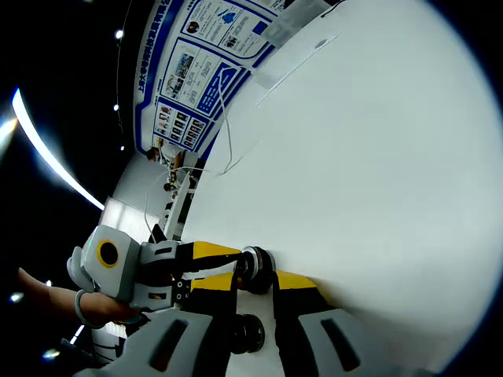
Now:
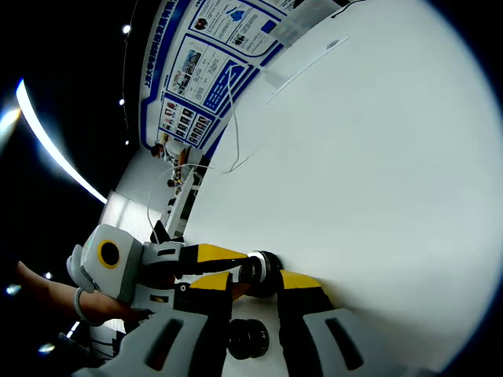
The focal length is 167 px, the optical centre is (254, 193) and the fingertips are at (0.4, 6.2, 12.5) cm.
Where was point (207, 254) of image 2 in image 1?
[202, 250]
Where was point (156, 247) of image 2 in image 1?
[153, 247]
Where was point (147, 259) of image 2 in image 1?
[144, 258]
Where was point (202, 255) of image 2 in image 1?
[197, 252]
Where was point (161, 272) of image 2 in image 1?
[159, 271]
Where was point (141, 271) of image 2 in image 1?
[139, 270]
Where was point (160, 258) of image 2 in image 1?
[157, 256]
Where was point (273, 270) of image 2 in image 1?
[265, 265]
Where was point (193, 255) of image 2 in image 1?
[189, 252]
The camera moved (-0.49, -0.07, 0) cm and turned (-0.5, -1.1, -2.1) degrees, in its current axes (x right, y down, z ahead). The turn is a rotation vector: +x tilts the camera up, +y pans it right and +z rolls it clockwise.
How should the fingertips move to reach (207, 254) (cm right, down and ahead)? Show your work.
Match in image 1: (202, 250)
Lens distortion: small
Corrected for the turn = (202, 250) rotated by (0.5, 1.1, 2.1) degrees = (204, 246)
Shift in y = 246 − 254 = -8 px, too small to triangulate
Depth ≈ 13.5 cm
Right of the camera ≈ -4.1 cm
Down from the camera ≈ 5.3 cm
Offset = (right, down, depth) − fingertips = (-4.1, 5.3, 13.5) − (0.4, 6.2, 12.5) = (-4.5, -0.9, 1.0) cm
Is that point where the fingertips would close? maybe
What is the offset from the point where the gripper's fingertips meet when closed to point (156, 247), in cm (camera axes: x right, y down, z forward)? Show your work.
Match in image 1: (153, 247)
Lens distortion: too large to triangulate
Depth ≈ 15.0 cm
Right of the camera ≈ -10.6 cm
Down from the camera ≈ 5.8 cm
Offset = (right, down, depth) − fingertips = (-10.6, 5.8, 15.0) − (0.4, 6.2, 12.5) = (-11.0, -0.4, 2.5) cm
Is that point where the fingertips would close? no
